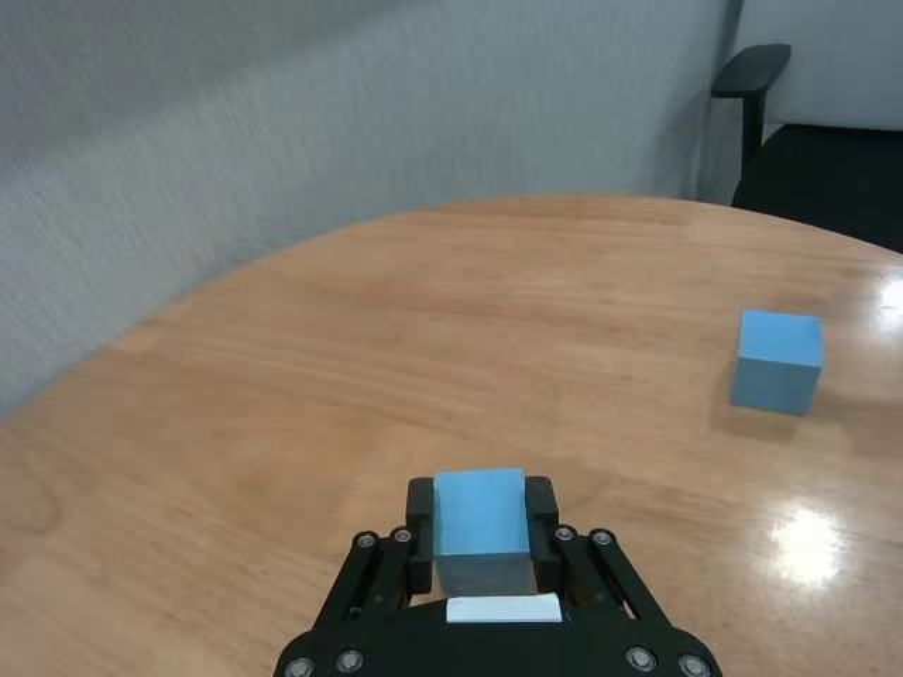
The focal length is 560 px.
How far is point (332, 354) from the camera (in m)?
0.323
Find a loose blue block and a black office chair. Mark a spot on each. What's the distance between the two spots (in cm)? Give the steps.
Loose blue block: pixel (778, 360), depth ~ 21.8 cm
Black office chair: pixel (789, 129), depth ~ 107.9 cm
Offset across the image ~ 69.5 cm
Depth offset = 107.9 - 21.8 = 86.1 cm
Distance = sqrt(offset across the image**2 + depth offset**2) = sqrt(69.5**2 + 86.1**2) = 110.7 cm
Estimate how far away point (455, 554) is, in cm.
15.9
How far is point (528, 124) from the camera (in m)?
0.682
